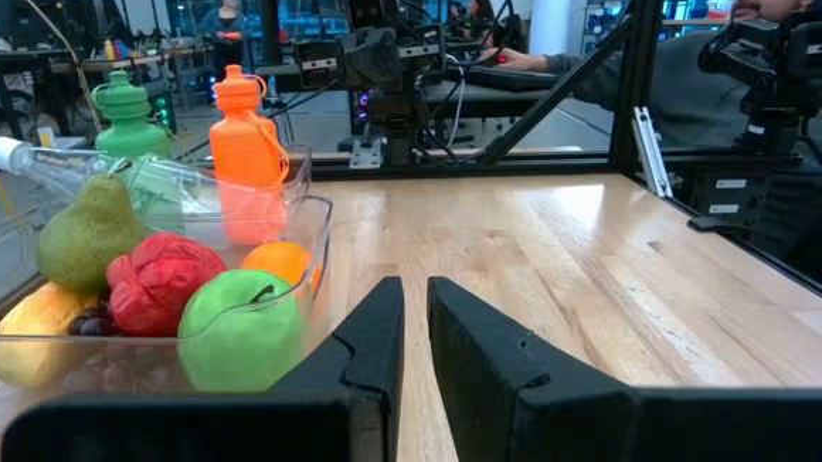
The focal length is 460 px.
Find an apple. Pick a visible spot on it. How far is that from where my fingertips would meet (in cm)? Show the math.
Where the fingertips would meet: at (414, 291), depth ≈ 11.0 cm
Apple: at (241, 343), depth ≈ 25.9 cm
Ahead = object depth - fingertip depth = 25.9 - 11.0 = 14.9 cm
Right of the fingertips ≈ -8.4 cm
Down from the fingertips ≈ 5.6 cm
Straight-line distance = sqrt(ahead^2 + right^2 + down^2) = sqrt(14.9^2 + (-8.4)^2 + 5.6^2) = 18.0 cm
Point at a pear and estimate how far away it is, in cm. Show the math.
Location: (95, 230)
Edge pixels: (57, 283), (125, 188)
Size in pixels = sqrt((125 - 57)^2 + (283 - 188)^2) = 117 px
Actual size ≈ 8.4 cm
Distance = focal length * actual size / size in pixels = 460 * 8.4 / 117 = 33.0 cm
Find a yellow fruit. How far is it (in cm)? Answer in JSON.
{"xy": [26, 362], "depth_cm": 28.0}
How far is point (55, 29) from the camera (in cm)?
399.7
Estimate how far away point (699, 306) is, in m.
0.402
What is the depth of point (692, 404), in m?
0.034
